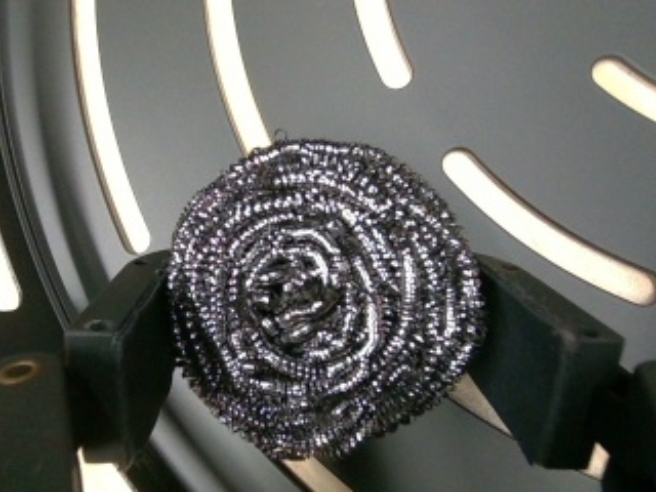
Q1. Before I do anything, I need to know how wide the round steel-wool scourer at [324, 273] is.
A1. 0.048 m.

